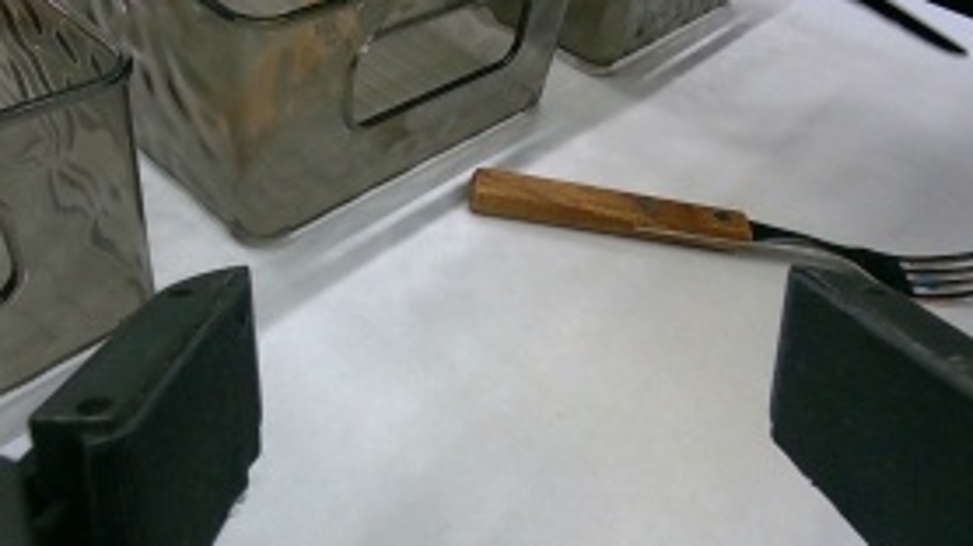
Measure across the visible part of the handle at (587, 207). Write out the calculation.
Physical span ≈ 9.8 cm
Edge pixels: (469, 188), (749, 235)
Span in the image = √((749 - 469)² + (235 - 188)²) = 284 px
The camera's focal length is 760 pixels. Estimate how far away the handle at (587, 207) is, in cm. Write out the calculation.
Distance = focal length × physical span / span in the image = 760 × 9.8 / 284 = 26.2 cm
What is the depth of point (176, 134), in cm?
23.0
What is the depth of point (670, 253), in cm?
26.7
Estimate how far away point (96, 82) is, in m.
0.153
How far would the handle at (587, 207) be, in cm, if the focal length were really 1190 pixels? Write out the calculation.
Distance = focal length × physical span / span in the image = 1190 × 9.8 / 284 = 41.1 cm
